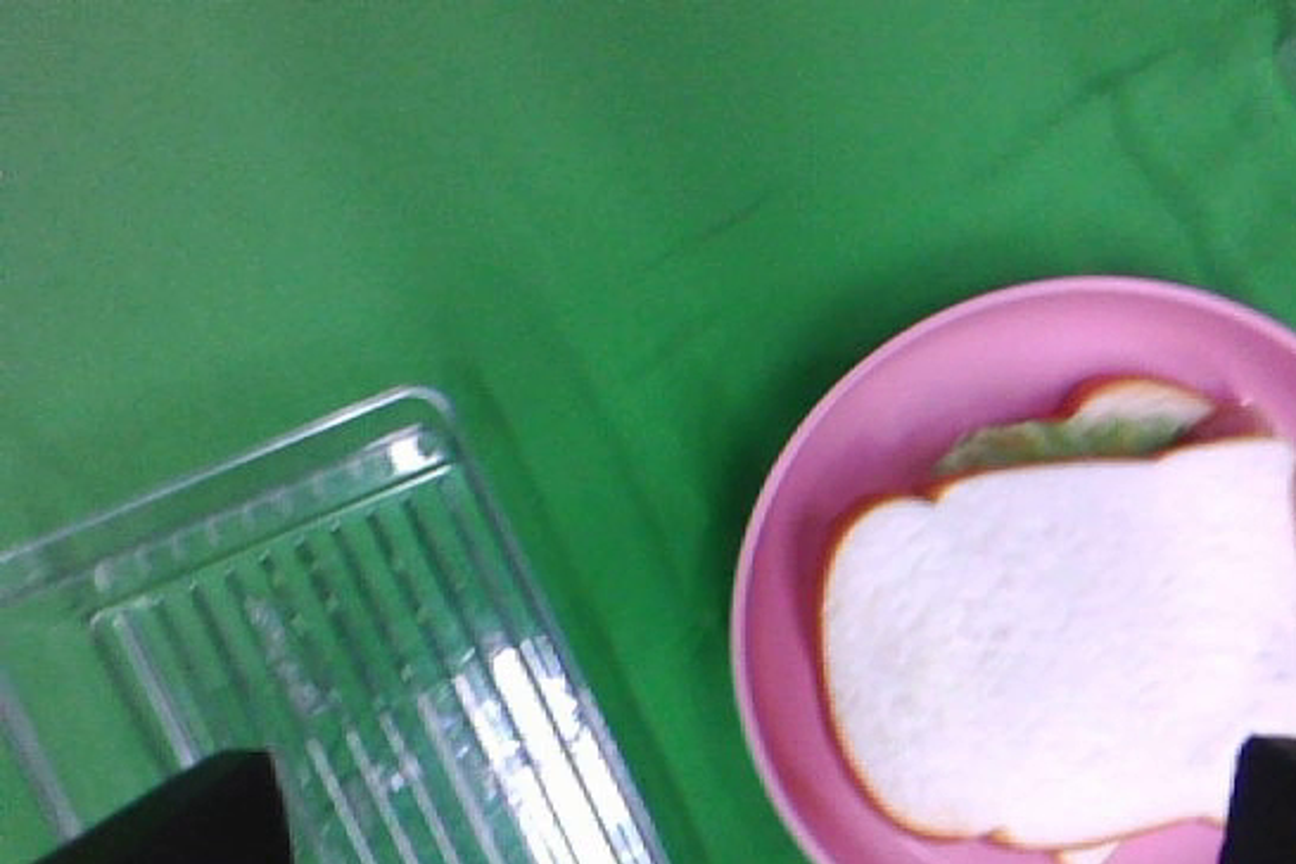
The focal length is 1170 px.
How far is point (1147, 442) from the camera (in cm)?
33.5
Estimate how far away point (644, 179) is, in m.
0.356
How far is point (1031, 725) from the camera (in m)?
0.313
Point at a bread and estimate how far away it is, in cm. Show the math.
Position in the image: (1062, 639)
Edges: (1045, 463), (1094, 844)
Size in pixels = √((1094 - 1045)² + (844 - 463)²) = 384 px
Actual size ≈ 10.5 cm
Distance = focal length × actual size / size in pixels = 1170 × 10.5 / 384 = 32.0 cm
